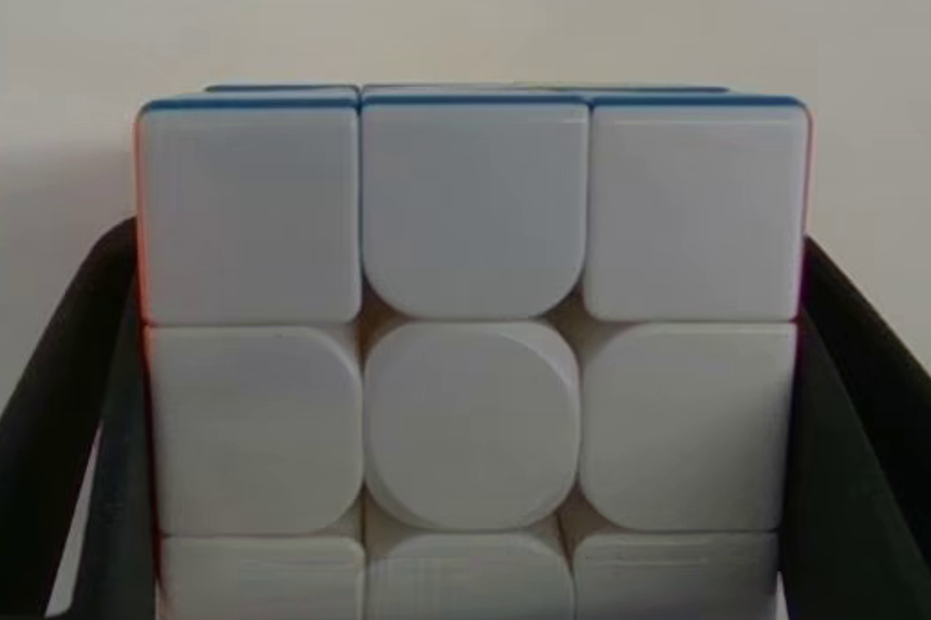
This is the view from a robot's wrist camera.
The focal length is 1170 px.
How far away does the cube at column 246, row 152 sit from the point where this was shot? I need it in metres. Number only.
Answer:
0.103
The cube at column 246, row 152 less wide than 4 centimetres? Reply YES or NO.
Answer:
YES
